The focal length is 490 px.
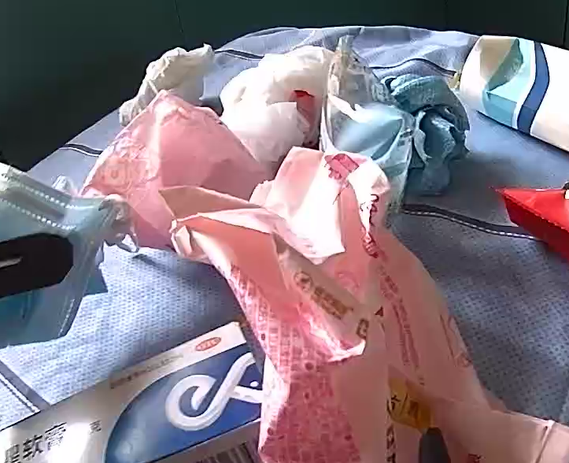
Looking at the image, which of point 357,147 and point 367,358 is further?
point 357,147

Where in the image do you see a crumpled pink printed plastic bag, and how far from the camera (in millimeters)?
(349,324), 96 millimeters

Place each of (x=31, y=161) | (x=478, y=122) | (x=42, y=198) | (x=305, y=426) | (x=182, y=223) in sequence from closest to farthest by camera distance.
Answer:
(x=305, y=426) < (x=182, y=223) < (x=42, y=198) < (x=478, y=122) < (x=31, y=161)

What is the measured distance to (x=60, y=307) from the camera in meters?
0.162

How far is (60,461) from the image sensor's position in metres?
0.130

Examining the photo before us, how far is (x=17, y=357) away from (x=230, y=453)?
13.6 centimetres

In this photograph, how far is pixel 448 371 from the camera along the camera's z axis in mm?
114

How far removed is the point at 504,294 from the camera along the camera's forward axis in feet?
0.574

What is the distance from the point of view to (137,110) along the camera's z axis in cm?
34.7

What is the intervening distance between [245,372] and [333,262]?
0.172ft

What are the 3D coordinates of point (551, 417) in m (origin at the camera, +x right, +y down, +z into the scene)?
(0.086, 0.058, 0.131)

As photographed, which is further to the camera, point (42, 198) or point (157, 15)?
point (157, 15)

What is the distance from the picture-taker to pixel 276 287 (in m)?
0.102

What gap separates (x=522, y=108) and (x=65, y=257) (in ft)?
0.801

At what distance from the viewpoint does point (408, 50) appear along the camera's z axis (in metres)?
0.380

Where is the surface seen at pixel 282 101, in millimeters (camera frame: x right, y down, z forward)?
(-3, -65, 234)

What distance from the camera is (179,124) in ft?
0.630

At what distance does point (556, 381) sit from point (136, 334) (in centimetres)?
16.8
